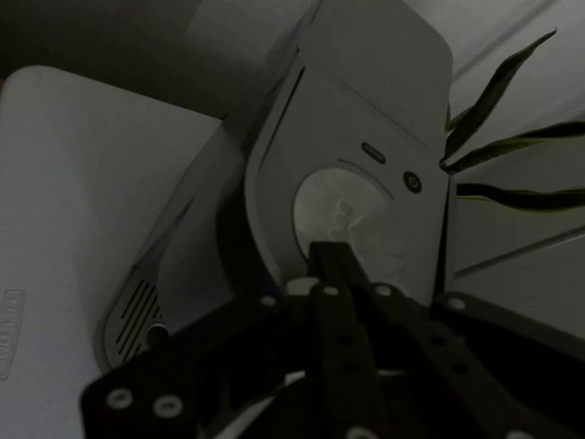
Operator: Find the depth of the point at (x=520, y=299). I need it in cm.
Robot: 98
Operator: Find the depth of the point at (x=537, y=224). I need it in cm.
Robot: 89
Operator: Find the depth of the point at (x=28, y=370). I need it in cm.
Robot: 37
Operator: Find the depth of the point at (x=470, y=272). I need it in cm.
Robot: 102
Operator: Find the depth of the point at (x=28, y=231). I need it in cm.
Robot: 41
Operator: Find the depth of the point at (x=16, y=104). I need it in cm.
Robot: 45
